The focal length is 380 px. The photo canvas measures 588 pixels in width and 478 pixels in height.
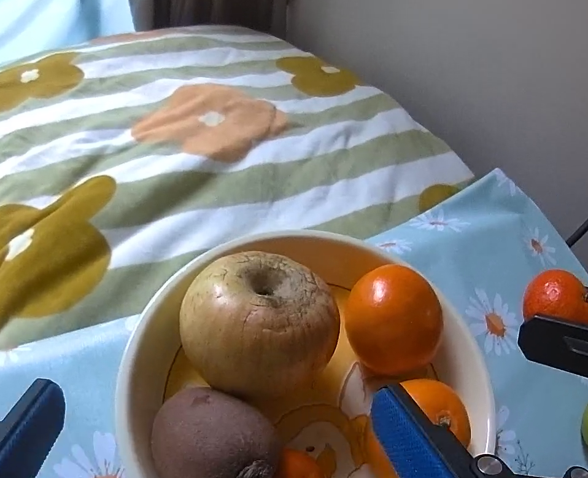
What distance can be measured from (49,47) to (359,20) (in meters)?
1.030

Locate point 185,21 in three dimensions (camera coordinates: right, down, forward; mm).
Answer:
(-339, -771, 1129)

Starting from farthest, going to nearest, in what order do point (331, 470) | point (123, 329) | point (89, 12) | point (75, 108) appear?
1. point (89, 12)
2. point (75, 108)
3. point (123, 329)
4. point (331, 470)

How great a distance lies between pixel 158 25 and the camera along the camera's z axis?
1.125 m

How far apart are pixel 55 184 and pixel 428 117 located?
0.918 m

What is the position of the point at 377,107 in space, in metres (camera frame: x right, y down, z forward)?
(0.194, -0.290, 0.795)

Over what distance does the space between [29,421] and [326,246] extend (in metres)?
0.189

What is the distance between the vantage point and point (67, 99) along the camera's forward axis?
0.642 meters

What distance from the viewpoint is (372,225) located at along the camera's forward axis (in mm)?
570

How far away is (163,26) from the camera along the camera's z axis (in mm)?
1136

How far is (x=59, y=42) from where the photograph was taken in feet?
3.301

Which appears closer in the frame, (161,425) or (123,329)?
(161,425)

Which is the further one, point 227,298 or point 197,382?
point 197,382

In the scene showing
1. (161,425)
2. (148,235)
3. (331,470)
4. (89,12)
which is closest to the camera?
(161,425)

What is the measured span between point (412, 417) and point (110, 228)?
449 mm

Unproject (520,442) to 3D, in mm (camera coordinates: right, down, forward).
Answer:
(171, 134, 205)

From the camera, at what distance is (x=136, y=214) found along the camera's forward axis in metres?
0.472

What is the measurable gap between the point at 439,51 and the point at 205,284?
0.972m

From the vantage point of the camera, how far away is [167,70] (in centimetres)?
78.3

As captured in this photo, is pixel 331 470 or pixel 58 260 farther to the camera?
pixel 58 260

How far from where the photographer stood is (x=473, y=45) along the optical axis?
30.35 inches

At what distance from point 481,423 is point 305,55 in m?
1.047

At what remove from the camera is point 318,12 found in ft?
3.711
